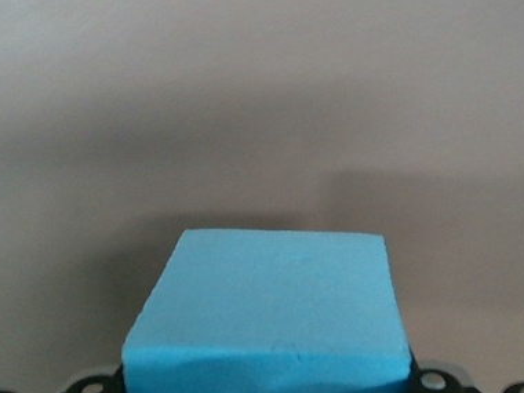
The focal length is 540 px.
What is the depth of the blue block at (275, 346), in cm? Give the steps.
Actual size ≈ 5.9 cm
Opposite edges: (124, 346), (407, 346)
Apparent size = 407 - 124 = 283 px
Depth = focal length · actual size / apparent size = 540 · 5.9 / 283 = 11.3 cm
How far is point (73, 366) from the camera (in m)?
0.267
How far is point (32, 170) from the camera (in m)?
0.241
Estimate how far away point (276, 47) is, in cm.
21.7
